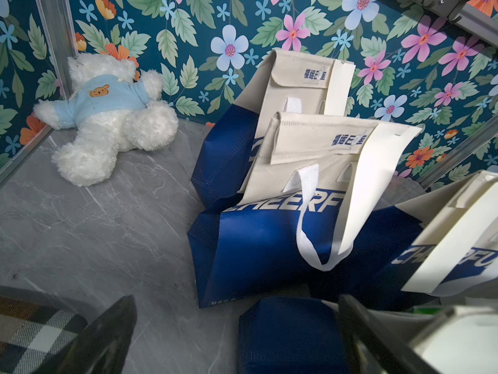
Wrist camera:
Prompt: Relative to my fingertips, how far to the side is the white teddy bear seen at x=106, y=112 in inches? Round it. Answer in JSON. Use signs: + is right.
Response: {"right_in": -9}

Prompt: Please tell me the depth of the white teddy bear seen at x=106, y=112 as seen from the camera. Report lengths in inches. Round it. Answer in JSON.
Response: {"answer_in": 14}

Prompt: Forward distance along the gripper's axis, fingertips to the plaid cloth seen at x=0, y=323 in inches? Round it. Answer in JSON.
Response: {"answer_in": 2}

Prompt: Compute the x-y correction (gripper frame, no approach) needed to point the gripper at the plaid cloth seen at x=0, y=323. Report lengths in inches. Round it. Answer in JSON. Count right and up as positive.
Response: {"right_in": -9, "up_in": -4}

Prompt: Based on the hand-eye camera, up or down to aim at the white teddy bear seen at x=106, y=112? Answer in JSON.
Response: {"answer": "up"}

